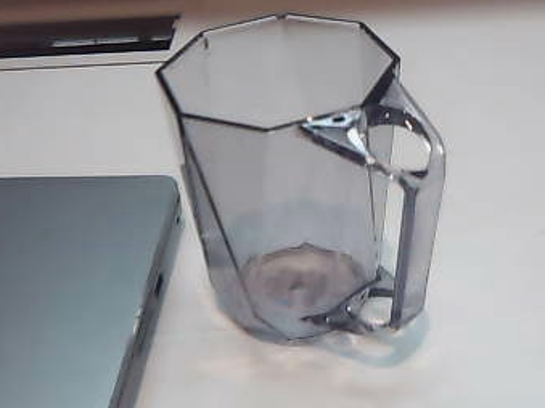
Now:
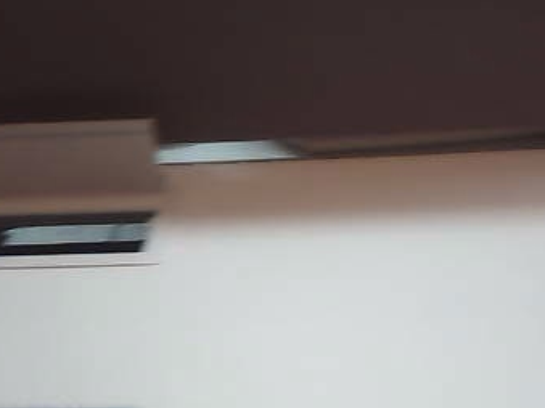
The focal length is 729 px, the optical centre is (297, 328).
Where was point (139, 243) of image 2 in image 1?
[167, 42]
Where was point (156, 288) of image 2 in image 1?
hidden
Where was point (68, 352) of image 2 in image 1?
[105, 139]
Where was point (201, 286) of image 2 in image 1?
hidden
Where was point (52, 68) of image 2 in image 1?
out of view
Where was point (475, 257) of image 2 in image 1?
[497, 48]
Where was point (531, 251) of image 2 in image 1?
out of view
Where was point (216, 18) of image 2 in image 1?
out of view
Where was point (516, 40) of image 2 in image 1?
out of view
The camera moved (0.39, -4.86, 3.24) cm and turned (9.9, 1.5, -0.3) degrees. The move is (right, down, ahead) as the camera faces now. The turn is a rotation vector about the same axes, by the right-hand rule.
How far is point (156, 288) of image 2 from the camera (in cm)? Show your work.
In image 1: hidden, so can't triangulate
Depth ~ 44.5 cm
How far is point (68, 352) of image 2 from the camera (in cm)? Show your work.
In image 1: (105, 139)
Lens distortion: small
Without the rotation = (105, 139) rotated by (-9.9, -1.5, 0.3) degrees = (91, 267)
Parallax in y = 267 - 352 = -85 px
Pixels from centre = 267 - 328 = -61 px
Depth = (focal length * move down - pixels from centre * move ahead) / parallax = (729 * (-4.86) - (-61) * 3.24) / (-85) = (-3542.94 - (-197.64)) / (-85) = -3345.3 / (-85) = 39.4 cm
